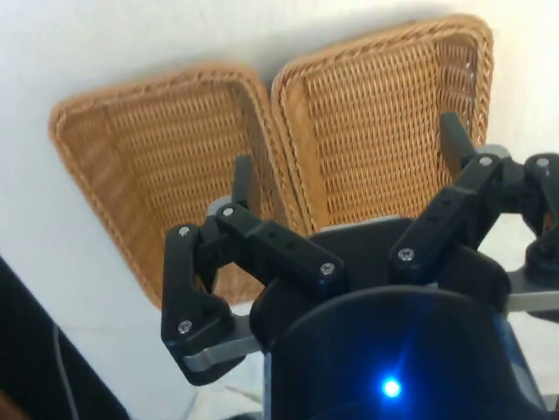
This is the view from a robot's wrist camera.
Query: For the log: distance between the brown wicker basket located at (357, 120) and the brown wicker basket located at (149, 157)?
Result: 8.7 in
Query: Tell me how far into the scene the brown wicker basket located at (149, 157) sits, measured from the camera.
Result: 22.2 in
